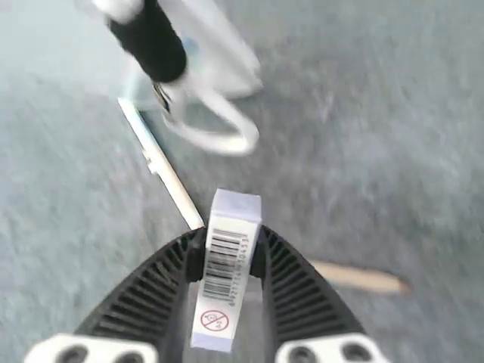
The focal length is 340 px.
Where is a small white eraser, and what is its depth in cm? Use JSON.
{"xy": [224, 275], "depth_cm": 12.5}
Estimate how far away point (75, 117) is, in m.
0.352
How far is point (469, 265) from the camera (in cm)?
21.5
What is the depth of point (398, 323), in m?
0.217
